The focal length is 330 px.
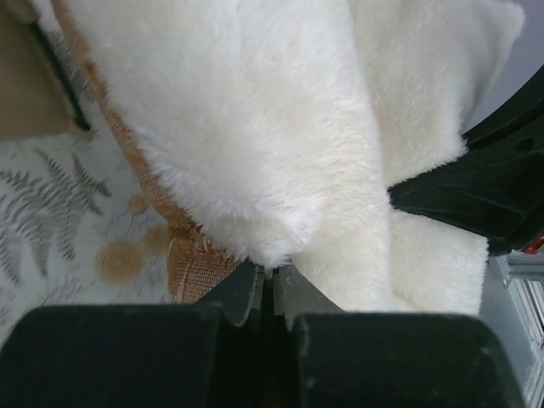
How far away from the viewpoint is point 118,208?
308 mm

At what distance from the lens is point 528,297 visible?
2.575ft

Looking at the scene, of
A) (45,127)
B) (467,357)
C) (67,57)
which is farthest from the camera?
(67,57)

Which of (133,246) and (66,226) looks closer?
(66,226)

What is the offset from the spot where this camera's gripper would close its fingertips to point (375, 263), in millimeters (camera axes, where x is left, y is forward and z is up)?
(-51, 8, -7)

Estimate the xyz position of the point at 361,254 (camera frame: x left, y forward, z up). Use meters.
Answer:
(-0.041, 0.154, -0.022)

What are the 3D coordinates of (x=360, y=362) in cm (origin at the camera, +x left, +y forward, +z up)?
(-0.8, 3.0, -1.4)

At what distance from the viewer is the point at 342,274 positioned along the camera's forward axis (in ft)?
0.502

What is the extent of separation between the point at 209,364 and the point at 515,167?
19.8cm

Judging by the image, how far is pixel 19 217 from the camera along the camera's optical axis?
10.41 inches

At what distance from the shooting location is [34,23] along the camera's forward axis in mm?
181

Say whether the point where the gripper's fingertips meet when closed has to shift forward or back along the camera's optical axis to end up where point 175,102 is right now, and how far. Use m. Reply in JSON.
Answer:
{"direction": "back", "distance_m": 0.022}

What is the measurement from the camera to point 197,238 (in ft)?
0.459

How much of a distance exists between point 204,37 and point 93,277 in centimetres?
24.4

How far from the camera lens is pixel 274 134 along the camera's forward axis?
13.5cm

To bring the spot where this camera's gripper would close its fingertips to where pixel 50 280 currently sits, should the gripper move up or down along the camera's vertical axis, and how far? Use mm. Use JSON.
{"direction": "down", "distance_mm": 41}

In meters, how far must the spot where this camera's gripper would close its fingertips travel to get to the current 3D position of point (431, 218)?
0.123

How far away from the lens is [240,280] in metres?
0.098

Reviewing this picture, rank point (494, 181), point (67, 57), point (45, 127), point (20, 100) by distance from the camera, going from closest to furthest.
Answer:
1. point (494, 181)
2. point (20, 100)
3. point (45, 127)
4. point (67, 57)

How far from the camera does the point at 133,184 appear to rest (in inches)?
12.56

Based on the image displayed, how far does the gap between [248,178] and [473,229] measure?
0.504 feet

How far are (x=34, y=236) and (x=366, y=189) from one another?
0.874ft

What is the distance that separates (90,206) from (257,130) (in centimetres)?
22.8

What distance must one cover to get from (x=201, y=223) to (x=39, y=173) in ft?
0.731

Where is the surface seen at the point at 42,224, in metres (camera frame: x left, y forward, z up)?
(0.192, 0.272, -0.015)

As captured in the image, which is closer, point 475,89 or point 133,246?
point 475,89

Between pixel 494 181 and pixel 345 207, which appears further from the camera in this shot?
pixel 494 181
